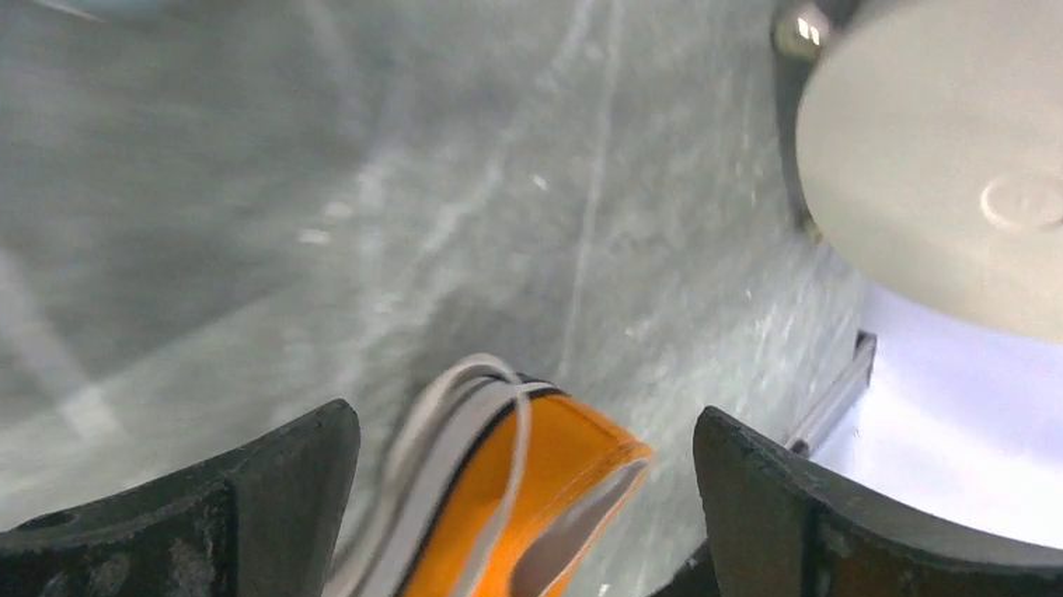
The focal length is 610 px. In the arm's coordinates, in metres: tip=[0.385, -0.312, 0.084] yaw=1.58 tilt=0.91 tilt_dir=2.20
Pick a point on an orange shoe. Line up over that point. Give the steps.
Orange shoe: pixel (513, 470)
Spot straight below the gripper: (363, 329)
Gap right in the image ≈ 0.025 m
Gap up in the image ≈ -0.046 m
Image right, in the arm's axes = (cos(yaw), sin(yaw)) = (cos(1.58), sin(1.58)) = (-0.009, 1.000)
Image up, in the arm's axes = (-sin(yaw), cos(yaw)) = (-1.000, -0.009)
Move = gap right * image right + gap up * image up = 0.025 * (-0.009, 1.000) + (-0.046) * (-1.000, -0.009) = (0.046, 0.025) m
Goal = tip + move = (0.385, -0.312) + (0.046, 0.025) = (0.431, -0.287) m
Distance to move = sqrt(0.046^2 + 0.025^2) = 0.052 m
Already lined up (within 0.02 m)? 0.052 >= 0.02, so no
